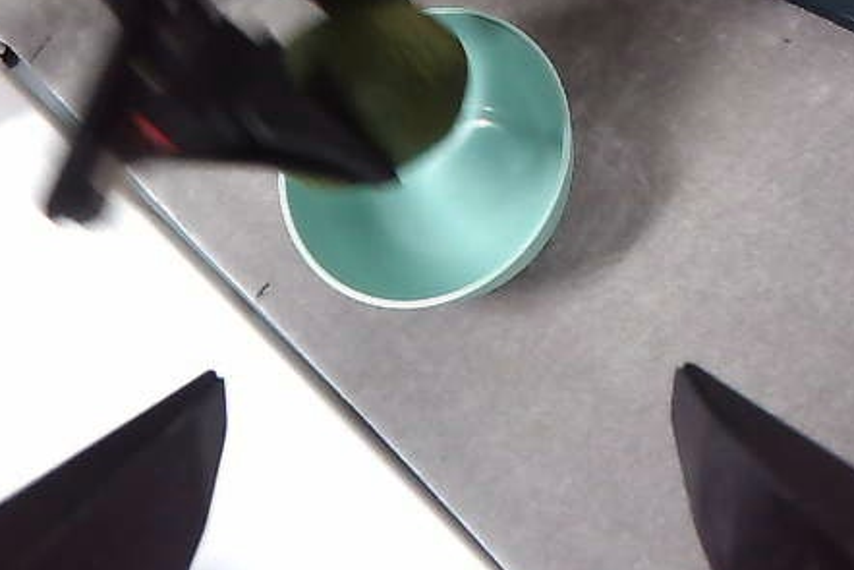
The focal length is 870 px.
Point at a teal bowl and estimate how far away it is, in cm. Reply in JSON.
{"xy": [468, 213], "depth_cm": 36.8}
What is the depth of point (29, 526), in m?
0.08
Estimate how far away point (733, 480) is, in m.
0.10
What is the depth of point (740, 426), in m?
0.10
